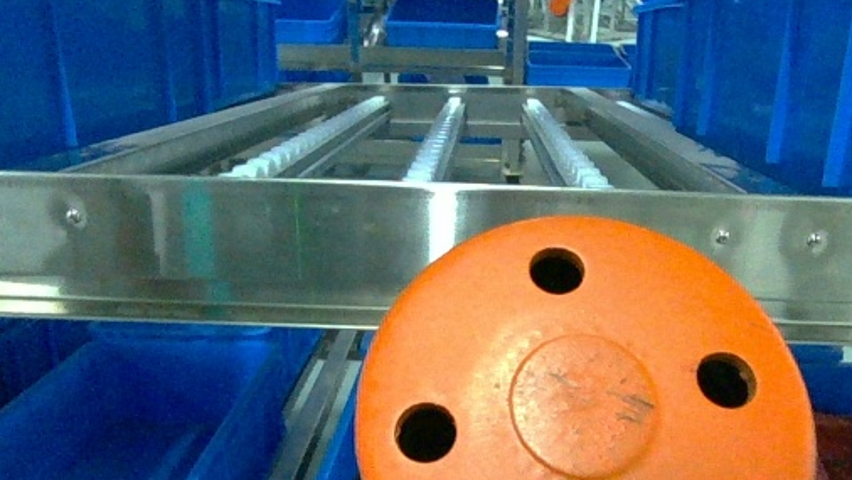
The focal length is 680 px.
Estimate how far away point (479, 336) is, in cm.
6.8
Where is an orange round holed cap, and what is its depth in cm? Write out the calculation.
Location: (586, 445)
Edge pixels: (357, 442), (814, 442)
Span in the image = 814 - 357 = 457 px
Real span ≈ 4.5 cm
Depth = focal length · real span / span in the image = 680 · 4.5 / 457 = 6.7 cm
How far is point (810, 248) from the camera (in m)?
0.413
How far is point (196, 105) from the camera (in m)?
0.815
